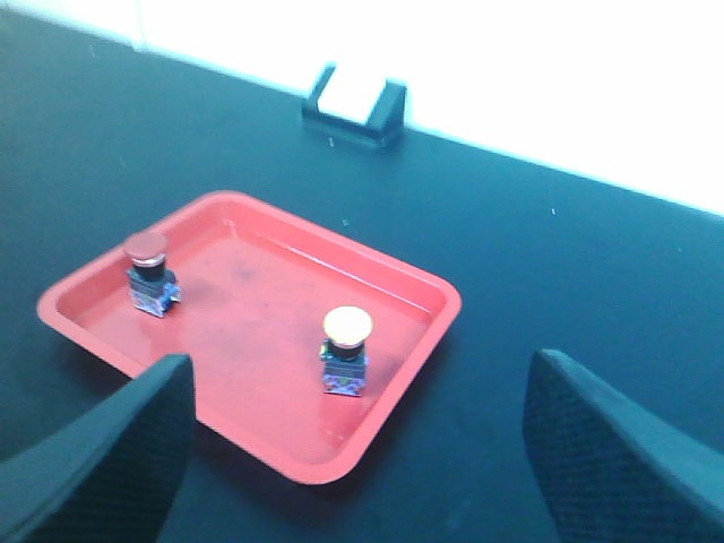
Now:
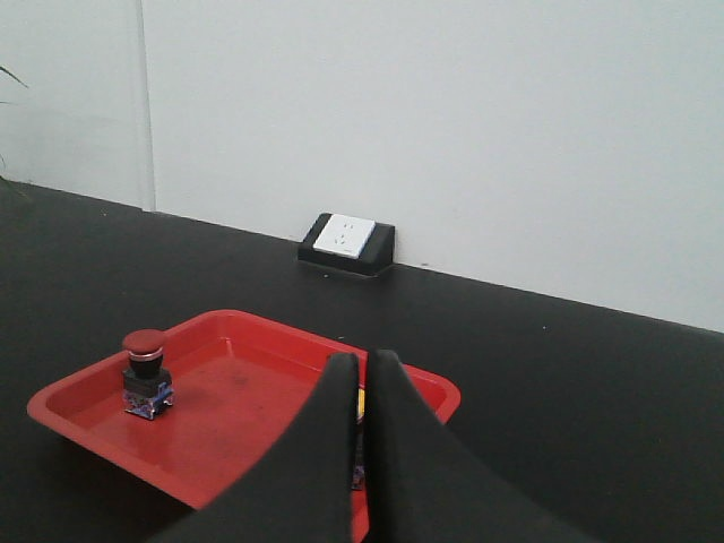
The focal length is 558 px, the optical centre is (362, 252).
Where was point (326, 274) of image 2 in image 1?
[331, 140]
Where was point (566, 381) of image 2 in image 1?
[567, 277]
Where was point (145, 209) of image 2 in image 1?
[136, 49]
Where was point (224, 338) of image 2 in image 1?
[228, 222]
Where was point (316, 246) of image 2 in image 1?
[321, 107]
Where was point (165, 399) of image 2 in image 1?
[173, 297]
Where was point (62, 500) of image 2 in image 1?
[83, 402]
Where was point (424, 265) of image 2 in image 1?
[435, 131]
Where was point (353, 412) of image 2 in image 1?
on the gripper
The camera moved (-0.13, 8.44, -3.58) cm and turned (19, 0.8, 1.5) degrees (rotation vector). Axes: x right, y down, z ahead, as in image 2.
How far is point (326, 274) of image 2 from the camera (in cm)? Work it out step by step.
Same point in image 1: (331, 140)
Lens distortion: small
Corrected for the turn = (331, 140) rotated by (-19, -0.8, -1.5) degrees = (323, 328)
Shift in y = 328 - 274 = 54 px
Pixels from centre = 328 - 252 = 76 px
Depth = (focal length · move down - pixels from centre · move ahead) / shift = (558 · 8.44 - 76 · (-3.58)) / 54 = (4709.52 - (-272.08)) / 54 = 4981.6 / 54 = 92.3 cm
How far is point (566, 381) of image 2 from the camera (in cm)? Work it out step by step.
Same point in image 1: (567, 277)
Lens distortion: small
Corrected for the turn = (567, 277) rotated by (-19, -0.8, -1.5) degrees = (576, 466)
Shift in y = 466 - 381 = 85 px
Pixels from centre = 466 - 252 = 214 px
Depth = (focal length · move down - pixels from centre · move ahead) / shift = (558 · 8.44 - 214 · (-3.58)) / 85 = (4709.52 - (-766.12)) / 85 = 5475.64 / 85 = 64.4 cm
